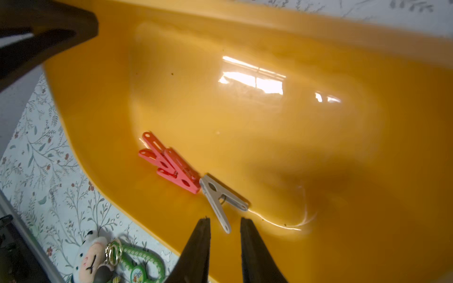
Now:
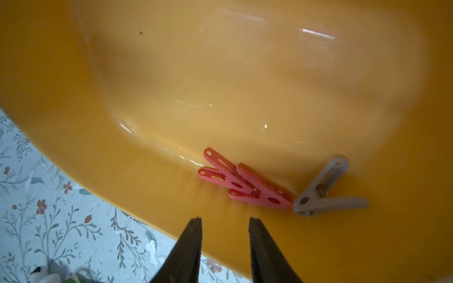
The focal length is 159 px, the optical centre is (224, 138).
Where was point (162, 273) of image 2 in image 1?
on the gripper
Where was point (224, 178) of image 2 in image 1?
moved
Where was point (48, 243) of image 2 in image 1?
[97, 213]
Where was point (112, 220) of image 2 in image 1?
hidden
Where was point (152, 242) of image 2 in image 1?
hidden
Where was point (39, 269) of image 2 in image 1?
[92, 232]
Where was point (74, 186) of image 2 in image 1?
hidden
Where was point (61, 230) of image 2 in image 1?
[106, 203]
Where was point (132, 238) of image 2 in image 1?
hidden
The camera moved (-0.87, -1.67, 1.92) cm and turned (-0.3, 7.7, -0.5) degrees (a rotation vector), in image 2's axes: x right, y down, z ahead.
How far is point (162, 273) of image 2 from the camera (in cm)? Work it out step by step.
Match in image 1: it moves with the camera, so can't triangulate
Estimated depth: about 5.9 cm
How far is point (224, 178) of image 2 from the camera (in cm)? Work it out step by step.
Match in image 1: it moved, so can't triangulate
Estimated depth: about 15.0 cm
